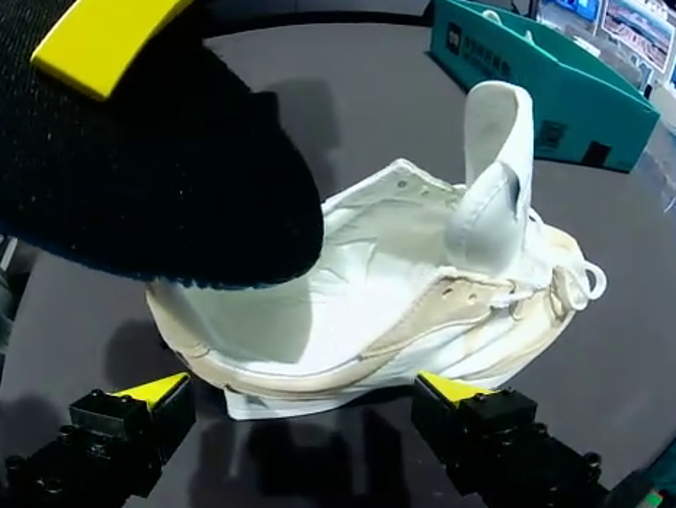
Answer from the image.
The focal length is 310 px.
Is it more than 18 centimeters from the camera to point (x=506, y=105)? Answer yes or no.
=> No.
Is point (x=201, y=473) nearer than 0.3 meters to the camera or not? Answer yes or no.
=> Yes.
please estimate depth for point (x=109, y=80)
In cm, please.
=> Roughly 4.2 centimeters.
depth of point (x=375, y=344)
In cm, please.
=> Roughly 11.0 centimeters.
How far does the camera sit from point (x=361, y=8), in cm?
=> Roughly 188.4 centimeters.
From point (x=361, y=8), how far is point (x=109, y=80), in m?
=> Roughly 2.680 meters.
